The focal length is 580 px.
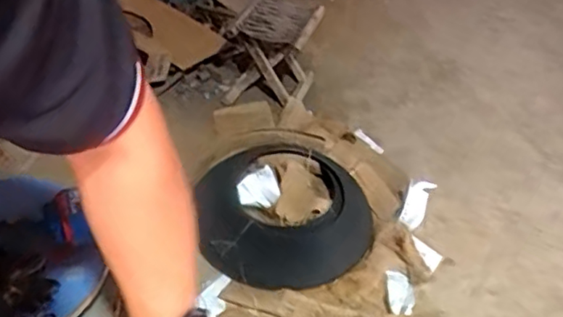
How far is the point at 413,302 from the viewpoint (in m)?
1.31

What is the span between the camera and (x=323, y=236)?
1311 mm

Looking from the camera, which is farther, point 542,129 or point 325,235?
point 542,129

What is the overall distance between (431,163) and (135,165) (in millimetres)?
1354

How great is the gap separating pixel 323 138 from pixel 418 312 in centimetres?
56.3

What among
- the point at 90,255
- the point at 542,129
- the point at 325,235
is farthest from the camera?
the point at 542,129

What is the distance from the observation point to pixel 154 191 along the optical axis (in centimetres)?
45.2

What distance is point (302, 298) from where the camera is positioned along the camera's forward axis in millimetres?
1283

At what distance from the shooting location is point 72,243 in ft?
3.60

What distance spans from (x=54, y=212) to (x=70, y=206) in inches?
1.20

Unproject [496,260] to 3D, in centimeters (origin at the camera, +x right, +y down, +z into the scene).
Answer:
(52.9, 25.1, 142.1)

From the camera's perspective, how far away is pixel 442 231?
1.47 metres

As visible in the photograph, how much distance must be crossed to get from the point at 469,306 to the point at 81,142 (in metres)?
1.16

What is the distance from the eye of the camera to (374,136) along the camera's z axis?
5.747 ft

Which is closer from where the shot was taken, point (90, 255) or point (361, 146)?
point (90, 255)

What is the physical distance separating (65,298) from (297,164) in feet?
2.07

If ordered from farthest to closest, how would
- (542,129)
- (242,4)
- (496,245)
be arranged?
1. (242,4)
2. (542,129)
3. (496,245)

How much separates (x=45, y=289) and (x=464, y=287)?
924mm

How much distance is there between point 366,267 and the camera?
1.36 meters

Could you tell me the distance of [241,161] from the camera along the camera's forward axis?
154.5cm

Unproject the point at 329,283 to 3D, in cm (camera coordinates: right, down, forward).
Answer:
(10.9, 28.7, 132.3)

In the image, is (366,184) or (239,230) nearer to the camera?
(239,230)

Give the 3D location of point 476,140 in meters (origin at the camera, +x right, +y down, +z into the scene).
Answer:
(0.595, -0.054, 1.766)
